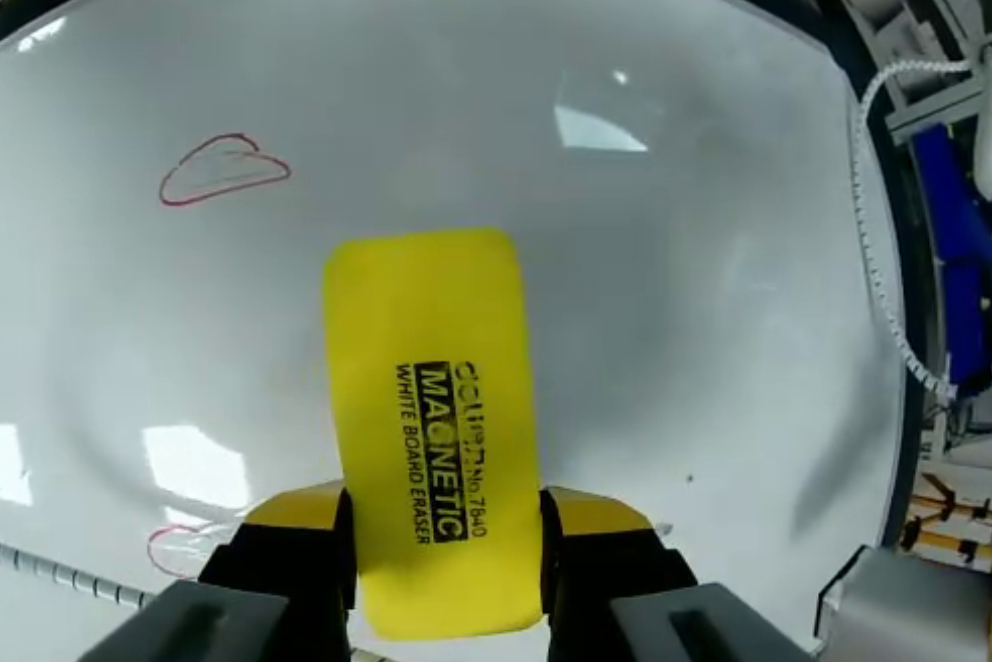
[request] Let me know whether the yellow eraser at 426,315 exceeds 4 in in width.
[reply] No
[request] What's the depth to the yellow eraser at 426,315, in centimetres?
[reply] Estimated at 9.7 cm.
